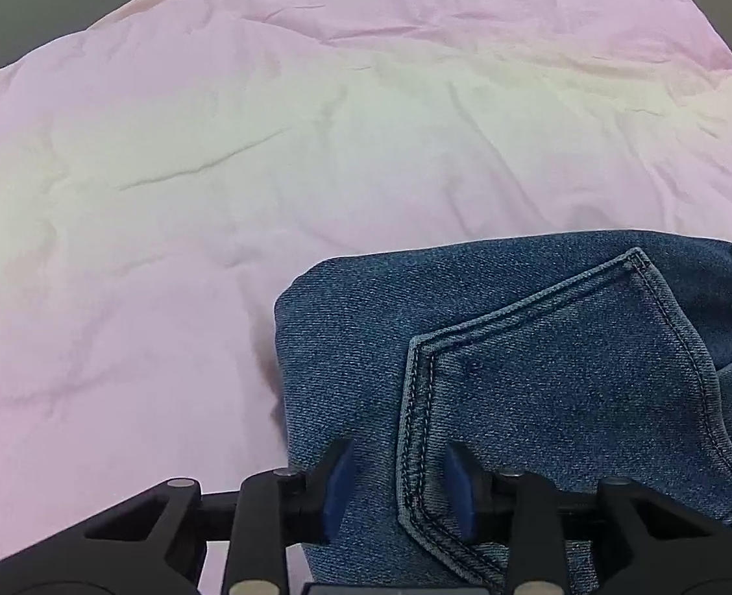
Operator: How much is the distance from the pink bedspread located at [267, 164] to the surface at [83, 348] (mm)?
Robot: That's roughly 168 mm.
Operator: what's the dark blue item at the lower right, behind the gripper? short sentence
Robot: It's a folded denim garment, probably a pair of jeans.
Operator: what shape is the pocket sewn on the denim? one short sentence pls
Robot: It's roughly a five-sided patch with straight edges and angled corners.
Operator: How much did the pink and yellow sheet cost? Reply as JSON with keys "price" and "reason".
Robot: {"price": null, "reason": "The photo doesn't show what the sheet cost, so I can't tell."}
